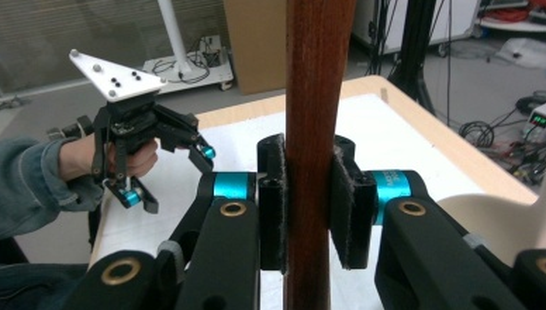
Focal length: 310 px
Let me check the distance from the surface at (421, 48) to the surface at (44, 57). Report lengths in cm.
257.8 centimeters.

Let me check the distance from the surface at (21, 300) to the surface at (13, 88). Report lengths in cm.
265.5 centimeters.

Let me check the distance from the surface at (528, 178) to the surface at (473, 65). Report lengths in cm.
113.6 centimeters.

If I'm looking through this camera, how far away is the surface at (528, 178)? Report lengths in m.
1.226 meters.

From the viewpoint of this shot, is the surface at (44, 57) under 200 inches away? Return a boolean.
True

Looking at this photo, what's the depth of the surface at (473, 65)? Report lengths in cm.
205.5 centimeters.

